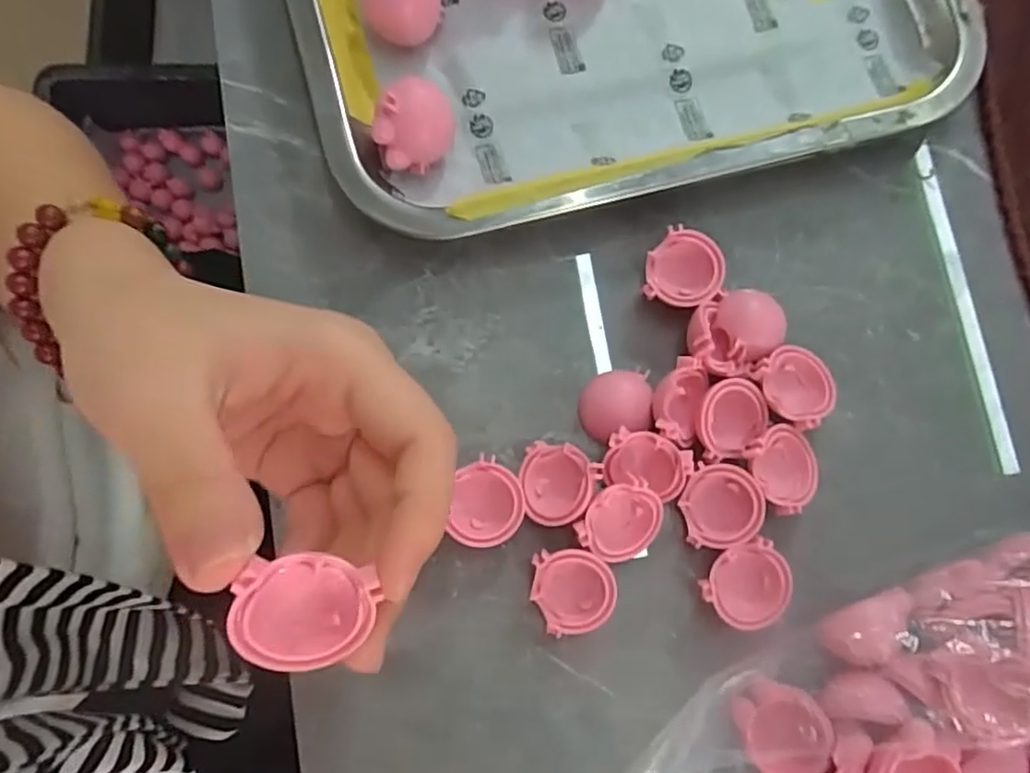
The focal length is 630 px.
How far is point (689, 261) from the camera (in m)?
0.237
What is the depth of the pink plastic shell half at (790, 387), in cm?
24.2
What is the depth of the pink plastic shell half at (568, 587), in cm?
22.6
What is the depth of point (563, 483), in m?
0.218
